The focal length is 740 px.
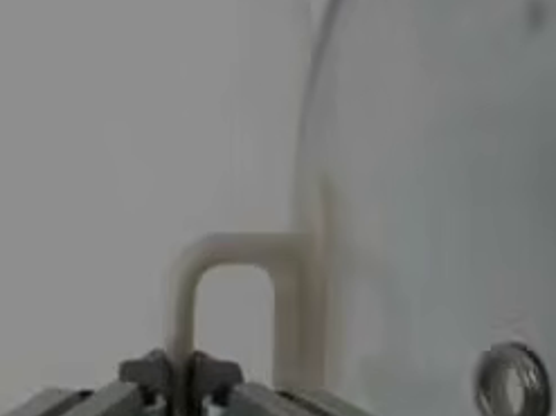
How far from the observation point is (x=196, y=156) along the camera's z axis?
20.66 inches

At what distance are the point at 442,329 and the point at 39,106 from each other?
0.30 m

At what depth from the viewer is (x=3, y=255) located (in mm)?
496

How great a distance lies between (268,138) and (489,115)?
9.78 inches

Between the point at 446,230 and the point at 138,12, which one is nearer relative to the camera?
the point at 446,230

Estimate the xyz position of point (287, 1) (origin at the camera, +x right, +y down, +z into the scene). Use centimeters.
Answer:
(0.4, -14.8, 53.7)

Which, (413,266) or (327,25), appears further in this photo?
(327,25)

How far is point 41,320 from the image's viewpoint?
0.50 m

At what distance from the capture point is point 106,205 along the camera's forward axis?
512 mm

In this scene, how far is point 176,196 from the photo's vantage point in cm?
52.2

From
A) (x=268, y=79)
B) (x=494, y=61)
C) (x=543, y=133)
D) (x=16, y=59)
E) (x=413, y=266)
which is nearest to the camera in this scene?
(x=543, y=133)

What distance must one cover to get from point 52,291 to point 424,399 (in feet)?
0.84

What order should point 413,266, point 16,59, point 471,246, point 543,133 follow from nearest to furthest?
point 543,133
point 471,246
point 413,266
point 16,59

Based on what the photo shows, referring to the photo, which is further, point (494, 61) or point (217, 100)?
point (217, 100)

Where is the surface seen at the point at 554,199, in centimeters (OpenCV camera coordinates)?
(8.9, -0.3, 26.6)

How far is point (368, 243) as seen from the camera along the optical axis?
46.1 centimetres

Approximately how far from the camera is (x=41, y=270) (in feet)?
1.65

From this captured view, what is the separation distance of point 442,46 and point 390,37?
66 mm

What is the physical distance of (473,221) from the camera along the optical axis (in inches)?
12.72

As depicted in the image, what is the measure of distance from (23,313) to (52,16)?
0.690 feet

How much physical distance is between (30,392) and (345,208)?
0.25 m

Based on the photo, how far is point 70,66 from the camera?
19.84 inches

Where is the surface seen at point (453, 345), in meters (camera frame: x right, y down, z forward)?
(0.076, 0.061, 0.353)
